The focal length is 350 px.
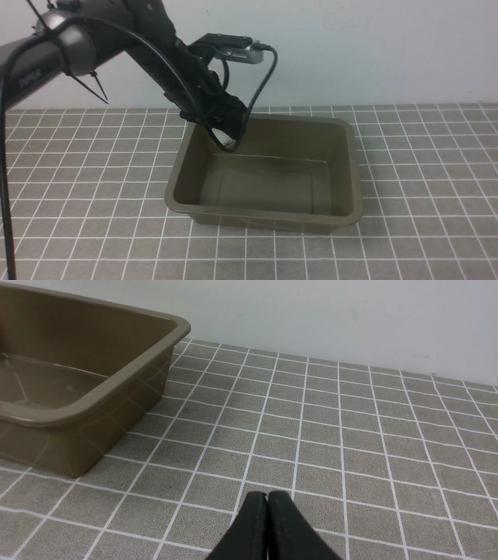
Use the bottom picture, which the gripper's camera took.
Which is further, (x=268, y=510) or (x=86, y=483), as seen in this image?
(x=86, y=483)

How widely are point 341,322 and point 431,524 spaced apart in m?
0.33

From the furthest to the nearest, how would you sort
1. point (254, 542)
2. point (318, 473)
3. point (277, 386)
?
point (277, 386)
point (318, 473)
point (254, 542)

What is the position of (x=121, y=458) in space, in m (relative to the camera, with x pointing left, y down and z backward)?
(0.130, 0.031, -0.343)

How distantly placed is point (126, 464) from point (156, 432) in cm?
5.5

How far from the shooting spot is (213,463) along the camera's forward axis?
34.8 centimetres

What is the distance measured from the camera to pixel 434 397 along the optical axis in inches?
19.80

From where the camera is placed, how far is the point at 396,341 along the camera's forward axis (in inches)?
21.24

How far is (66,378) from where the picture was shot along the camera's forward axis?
446 mm

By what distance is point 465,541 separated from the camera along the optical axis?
0.30 m

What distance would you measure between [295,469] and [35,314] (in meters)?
0.36

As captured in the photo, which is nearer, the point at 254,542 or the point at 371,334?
the point at 254,542

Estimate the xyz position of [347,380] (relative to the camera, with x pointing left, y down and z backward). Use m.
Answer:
(-0.134, -0.068, -0.520)

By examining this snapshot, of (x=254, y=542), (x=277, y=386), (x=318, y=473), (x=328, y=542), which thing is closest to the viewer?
(x=254, y=542)

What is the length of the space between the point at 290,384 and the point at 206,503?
0.25m

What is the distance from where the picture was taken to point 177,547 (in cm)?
26.8

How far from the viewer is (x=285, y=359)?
1.842 ft

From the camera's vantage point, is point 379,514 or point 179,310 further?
point 179,310

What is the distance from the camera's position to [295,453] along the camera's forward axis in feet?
1.21

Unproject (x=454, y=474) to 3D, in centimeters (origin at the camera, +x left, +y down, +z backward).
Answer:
(-20.4, 4.9, -36.6)

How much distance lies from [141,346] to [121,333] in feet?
0.09

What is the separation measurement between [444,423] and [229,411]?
0.27m

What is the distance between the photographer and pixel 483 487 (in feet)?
1.16
